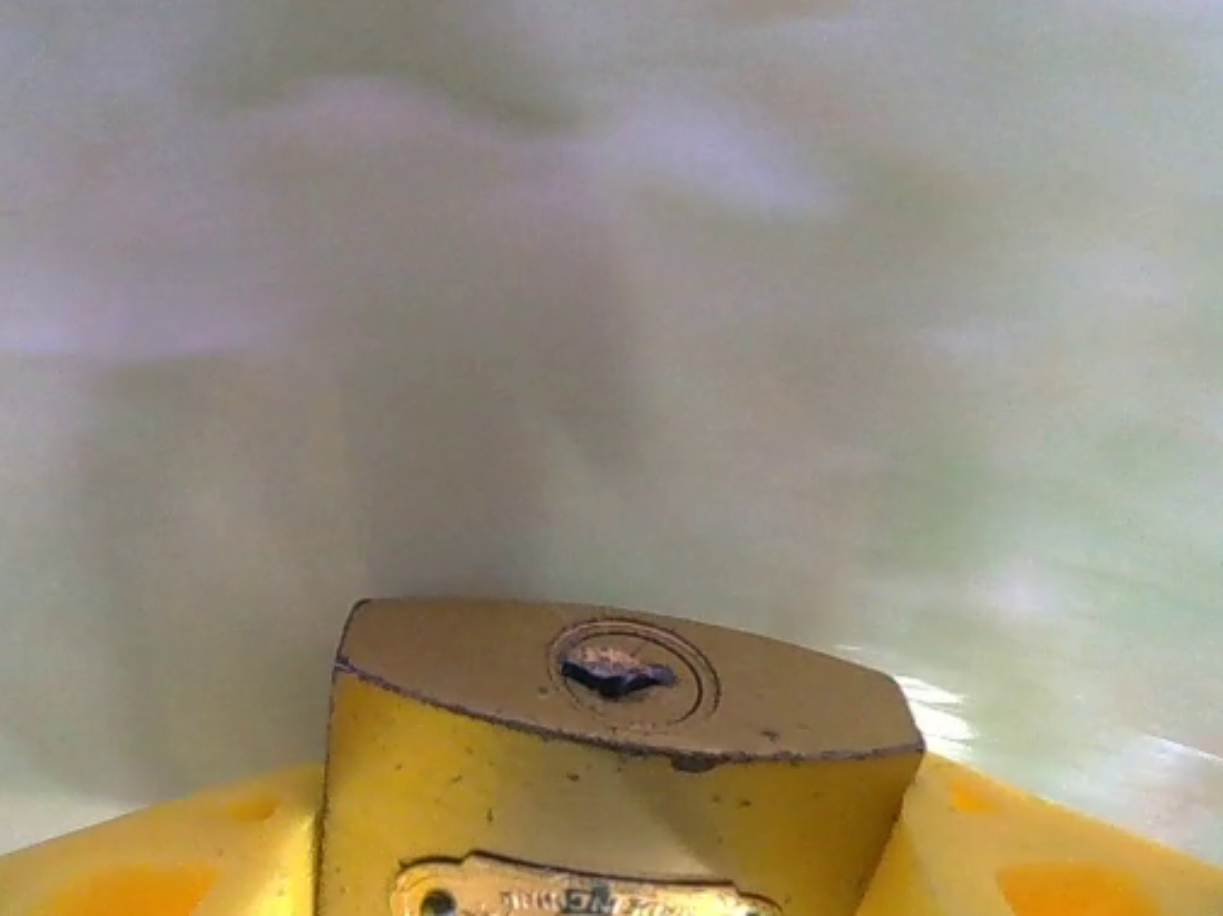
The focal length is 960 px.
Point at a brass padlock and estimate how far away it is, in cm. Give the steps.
Position in the image: (609, 820)
Endpoints: (326, 807), (884, 843)
Span in pixels = √((884 - 326)² + (843 - 807)²) = 559 px
Real span ≈ 4.6 cm
Distance from the camera = focal length × real span / span in pixels = 960 × 4.6 / 559 = 7.9 cm
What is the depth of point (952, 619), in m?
0.098
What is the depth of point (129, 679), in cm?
9.0
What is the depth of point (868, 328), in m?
0.084
